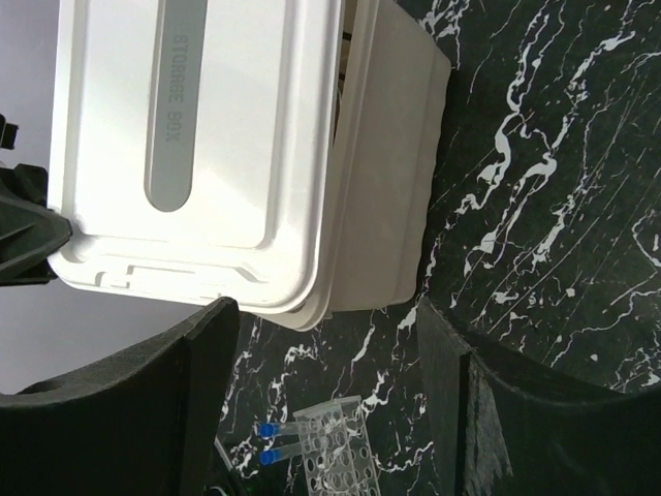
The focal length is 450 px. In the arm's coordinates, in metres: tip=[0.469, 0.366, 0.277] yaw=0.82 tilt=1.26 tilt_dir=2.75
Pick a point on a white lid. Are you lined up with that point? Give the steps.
White lid: at (172, 242)
Going straight down, the gripper lands at: (592, 330)
Error right in the picture ≈ -0.184 m
Error up in the picture ≈ 0.061 m
Picture right, in the arm's axes = (cos(yaw), sin(yaw)) = (cos(0.82), sin(0.82)) = (0.682, 0.731)
Picture up, in the arm's axes = (-sin(yaw), cos(yaw)) = (-0.731, 0.682)
Move = error right × picture right + error up × picture up = -0.184 × (0.682, 0.731) + 0.061 × (-0.731, 0.682) = (-0.170, -0.093) m
Goal = tip + move = (0.469, 0.366) + (-0.170, -0.093) = (0.299, 0.273) m
Length of the move = √((-0.170)² + (-0.093)²) = 0.194 m
Lined up (within 0.02 m)? 0.194 ≥ 0.02, so no
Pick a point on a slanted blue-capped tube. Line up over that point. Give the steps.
Slanted blue-capped tube: at (273, 455)
Going straight down, the gripper lands at: (592, 330)
Error right in the picture ≈ -0.282 m
Error up in the picture ≈ -0.111 m
Picture right, in the arm's axes = (cos(yaw), sin(yaw)) = (cos(0.82), sin(0.82)) = (0.682, 0.731)
Picture up, in the arm's axes = (-sin(yaw), cos(yaw)) = (-0.731, 0.682)
Move = error right × picture right + error up × picture up = -0.282 × (0.682, 0.731) + (-0.111) × (-0.731, 0.682) = (-0.111, -0.282) m
Goal = tip + move = (0.469, 0.366) + (-0.111, -0.282) = (0.358, 0.084) m
Length of the move = √((-0.111)² + (-0.282)²) = 0.303 m
Lined up already (within 0.02 m)? 0.303 ≥ 0.02, so no
